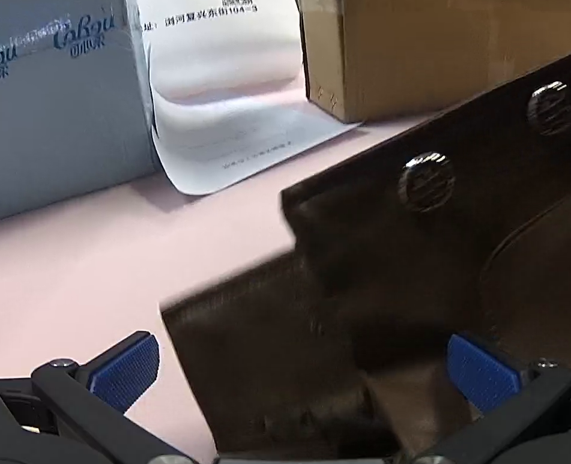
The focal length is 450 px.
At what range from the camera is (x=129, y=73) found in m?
0.352

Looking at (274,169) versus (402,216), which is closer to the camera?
(402,216)

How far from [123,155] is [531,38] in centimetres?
49.5

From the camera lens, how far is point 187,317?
159 mm

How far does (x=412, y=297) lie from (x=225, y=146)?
0.326 metres

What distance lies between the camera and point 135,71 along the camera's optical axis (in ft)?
1.159

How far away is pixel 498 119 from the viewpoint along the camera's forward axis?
14.6 centimetres

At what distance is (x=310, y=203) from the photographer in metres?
0.141

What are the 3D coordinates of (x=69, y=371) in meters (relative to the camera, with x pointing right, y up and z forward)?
(-0.051, -0.032, 0.093)

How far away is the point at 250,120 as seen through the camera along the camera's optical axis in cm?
50.7

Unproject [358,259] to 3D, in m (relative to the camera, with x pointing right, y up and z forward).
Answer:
(0.024, -0.009, 0.145)

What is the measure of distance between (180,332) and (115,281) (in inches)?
5.36

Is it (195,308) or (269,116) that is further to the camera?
(269,116)

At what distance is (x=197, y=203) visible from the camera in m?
0.352

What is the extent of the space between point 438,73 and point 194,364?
42.6cm

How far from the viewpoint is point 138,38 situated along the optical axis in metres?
0.371

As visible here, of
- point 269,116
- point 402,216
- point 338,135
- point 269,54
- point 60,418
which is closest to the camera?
point 60,418

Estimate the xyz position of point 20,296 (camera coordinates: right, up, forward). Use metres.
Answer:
(-0.182, -0.044, 0.268)

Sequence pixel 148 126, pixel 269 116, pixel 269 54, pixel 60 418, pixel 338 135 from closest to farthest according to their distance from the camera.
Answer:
pixel 60 418, pixel 148 126, pixel 338 135, pixel 269 116, pixel 269 54

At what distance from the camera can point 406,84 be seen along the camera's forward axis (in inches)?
17.88

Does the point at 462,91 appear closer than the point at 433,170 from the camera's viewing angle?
No

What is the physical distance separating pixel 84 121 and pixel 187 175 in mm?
106

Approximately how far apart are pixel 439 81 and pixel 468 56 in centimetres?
4.9
